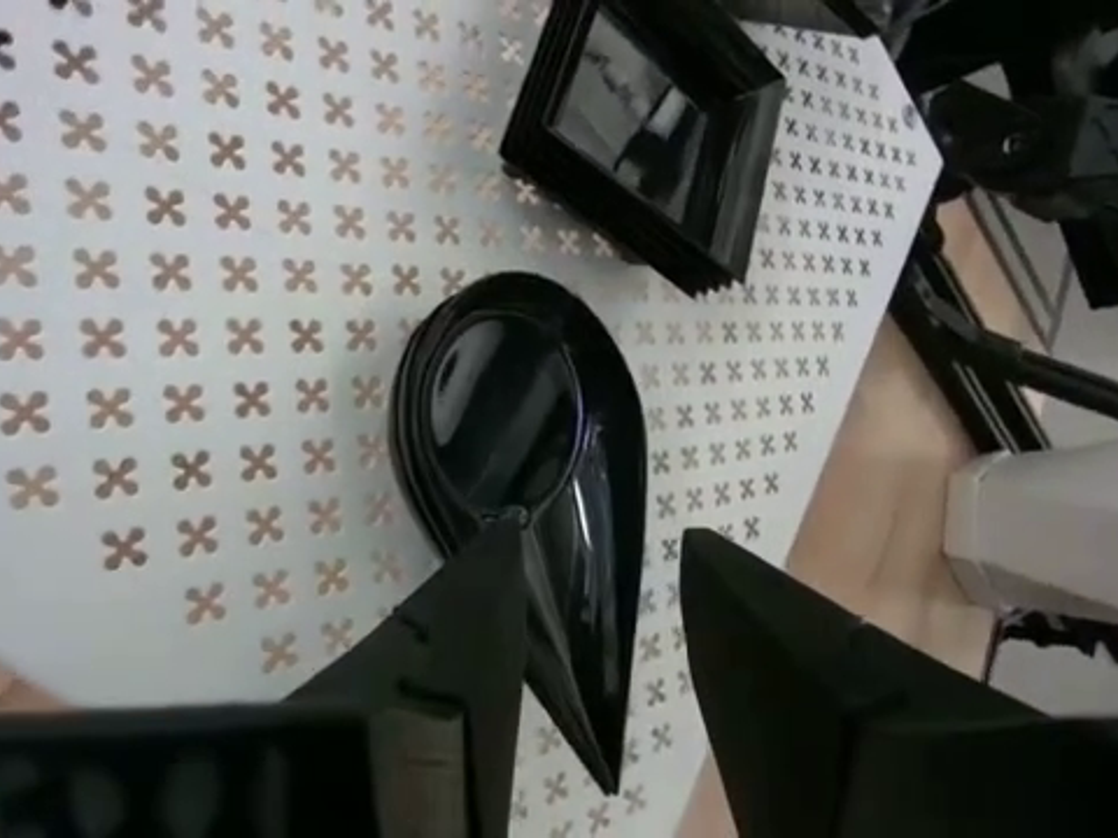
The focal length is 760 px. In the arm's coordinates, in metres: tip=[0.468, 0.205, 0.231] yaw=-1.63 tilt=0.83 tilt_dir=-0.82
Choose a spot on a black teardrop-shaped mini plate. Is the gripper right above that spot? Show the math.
Black teardrop-shaped mini plate: at (513, 455)
Going straight down, the gripper lands at: (432, 567)
Gap right in the image ≈ 0.007 m
Gap up in the image ≈ 0.020 m
Image right, in the arm's axes = (cos(yaw), sin(yaw)) = (cos(-1.63), sin(-1.63)) = (-0.059, -0.998)
Image up, in the arm's axes = (-sin(yaw), cos(yaw)) = (0.998, -0.059)
Move = gap right × image right + gap up × image up = 0.007 × (-0.059, -0.998) + 0.020 × (0.998, -0.059) = (0.020, -0.008) m
Target = tip + move = (0.468, 0.205) + (0.020, -0.008) = (0.488, 0.197) m
Distance to move = √(0.020² + (-0.008)²) = 0.022 m
Lined up (within 0.02 m)? 0.022 ≥ 0.02, so no
